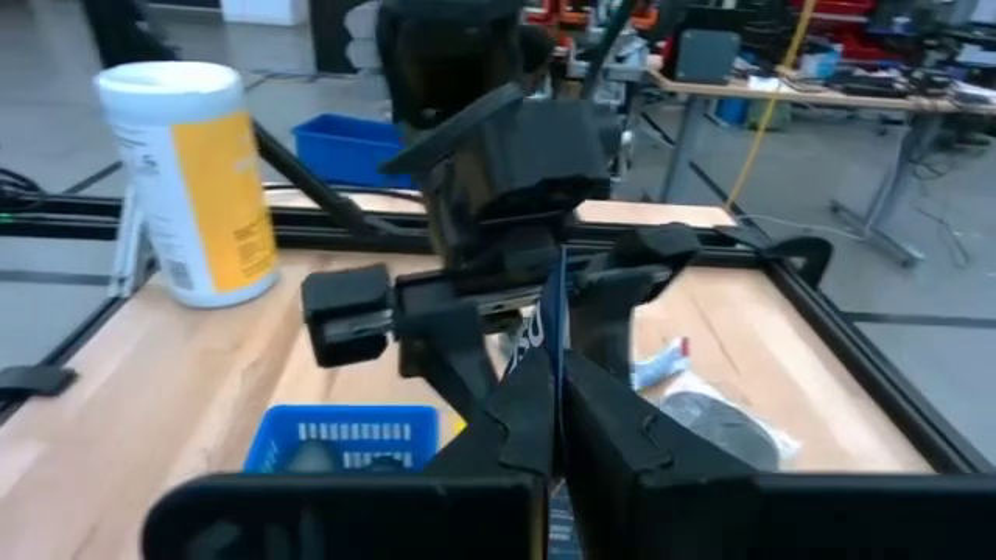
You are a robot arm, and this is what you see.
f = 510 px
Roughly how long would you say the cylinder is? approximately 224 millimetres
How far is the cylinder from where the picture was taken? approximately 394 millimetres
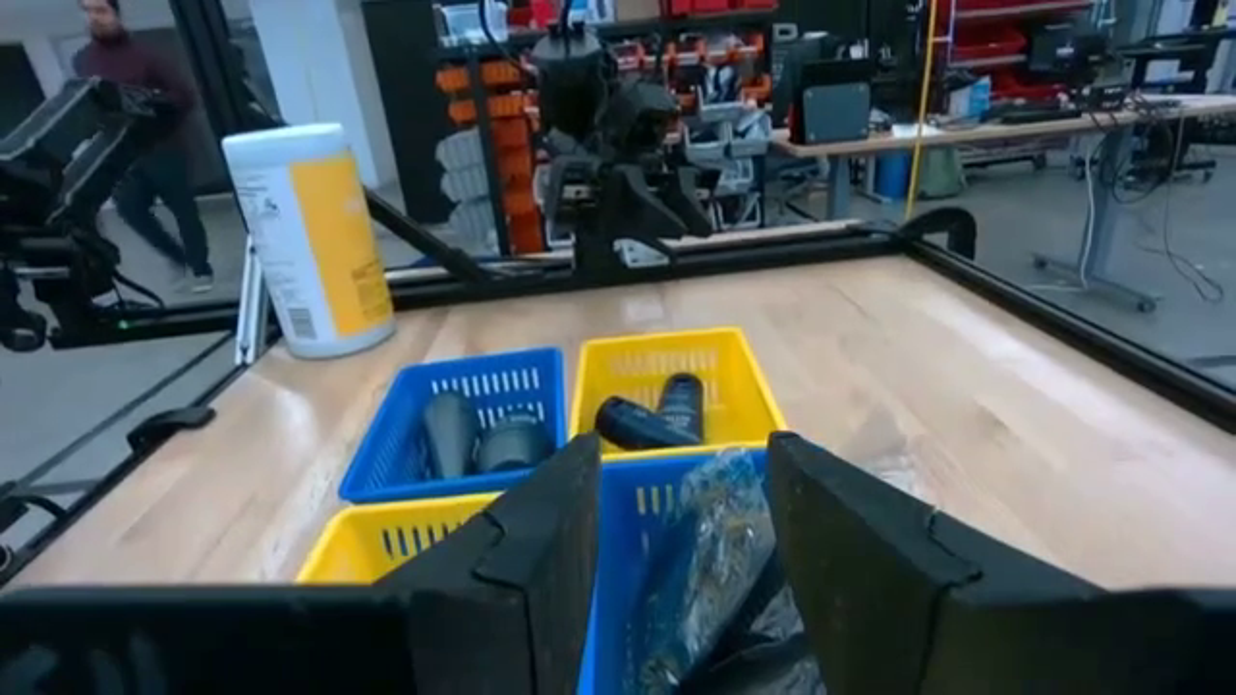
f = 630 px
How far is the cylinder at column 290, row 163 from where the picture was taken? approximately 541 millimetres
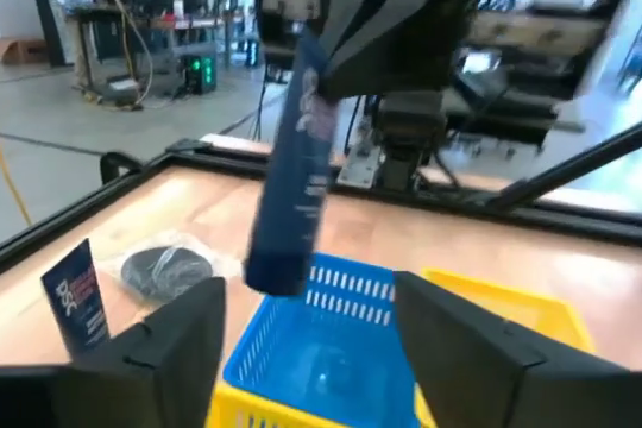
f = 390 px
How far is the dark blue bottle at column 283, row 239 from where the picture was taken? approximately 154 millimetres
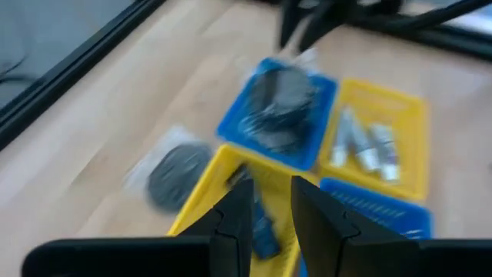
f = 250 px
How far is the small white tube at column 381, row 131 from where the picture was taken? approximately 351 millimetres
